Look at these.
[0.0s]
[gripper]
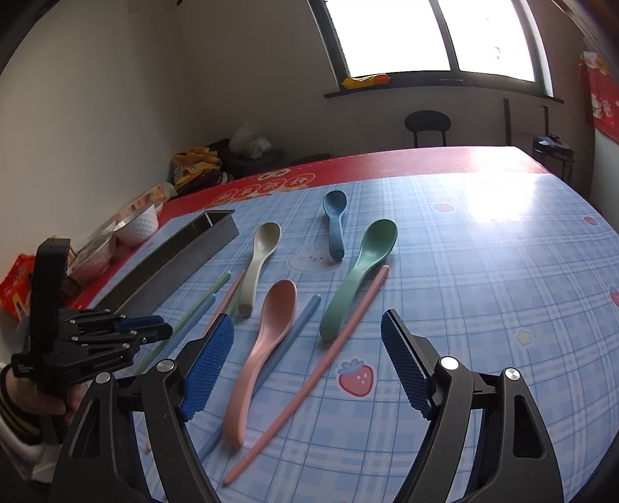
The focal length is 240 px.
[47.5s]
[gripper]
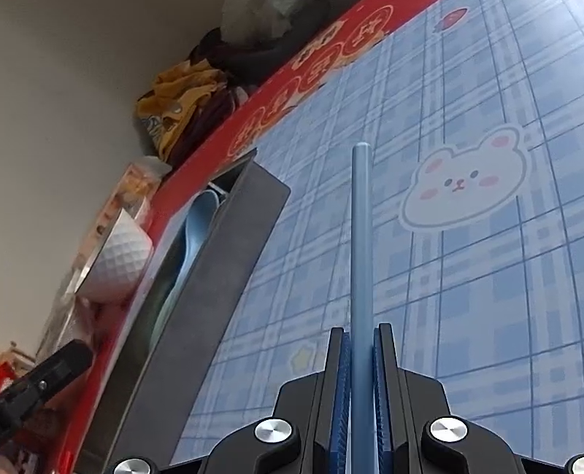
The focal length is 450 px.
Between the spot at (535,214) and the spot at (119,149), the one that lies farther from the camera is the spot at (119,149).
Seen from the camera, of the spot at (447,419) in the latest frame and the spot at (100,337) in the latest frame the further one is the spot at (100,337) in the latest frame.
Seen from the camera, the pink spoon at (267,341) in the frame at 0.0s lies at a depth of 7.0 in.
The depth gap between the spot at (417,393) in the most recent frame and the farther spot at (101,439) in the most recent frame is 8.7 in.
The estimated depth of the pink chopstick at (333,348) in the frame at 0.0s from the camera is 6.6 in.
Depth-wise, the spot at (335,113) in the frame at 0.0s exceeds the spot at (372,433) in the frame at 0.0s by 39.5 in.
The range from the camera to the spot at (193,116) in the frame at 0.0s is 45.8 in.
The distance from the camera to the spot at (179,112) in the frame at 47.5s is 40.7 in.
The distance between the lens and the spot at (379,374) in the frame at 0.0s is 5.6 in.
